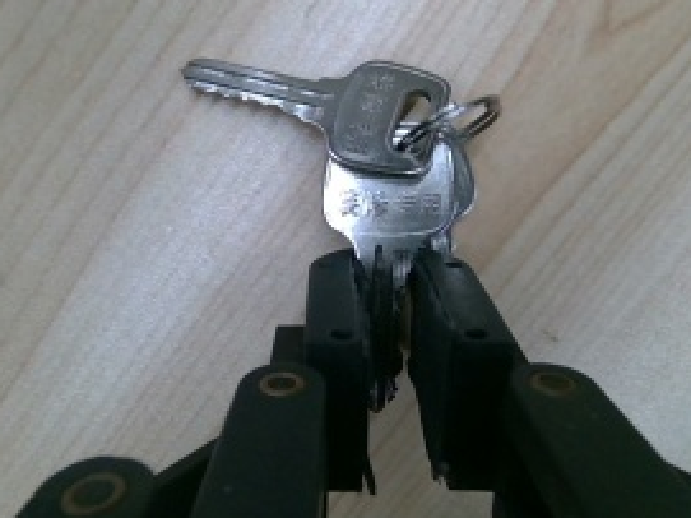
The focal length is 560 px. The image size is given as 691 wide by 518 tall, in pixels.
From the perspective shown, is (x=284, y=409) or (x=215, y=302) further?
(x=215, y=302)

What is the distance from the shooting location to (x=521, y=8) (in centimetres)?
10.9

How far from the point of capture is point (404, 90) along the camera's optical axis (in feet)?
0.29

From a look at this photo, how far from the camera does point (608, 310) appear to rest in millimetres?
113

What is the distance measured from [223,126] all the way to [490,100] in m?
0.05

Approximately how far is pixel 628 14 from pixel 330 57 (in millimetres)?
58

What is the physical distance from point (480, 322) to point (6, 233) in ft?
0.32

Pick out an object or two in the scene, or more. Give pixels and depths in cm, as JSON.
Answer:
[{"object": "keys", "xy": [388, 151], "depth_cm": 8.9}]

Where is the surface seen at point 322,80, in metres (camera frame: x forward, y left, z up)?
(0.107, 0.005, 0.034)

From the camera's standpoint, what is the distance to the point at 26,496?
116 mm

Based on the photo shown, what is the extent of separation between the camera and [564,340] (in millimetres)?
113

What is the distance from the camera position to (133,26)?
0.11 m

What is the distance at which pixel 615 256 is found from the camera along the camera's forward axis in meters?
0.11

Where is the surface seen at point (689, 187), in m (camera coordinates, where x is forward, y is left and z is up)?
(0.111, -0.068, 0.014)

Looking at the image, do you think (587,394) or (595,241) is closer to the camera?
(587,394)

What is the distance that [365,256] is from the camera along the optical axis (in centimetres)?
9.2

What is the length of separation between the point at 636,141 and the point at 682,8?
0.087ft
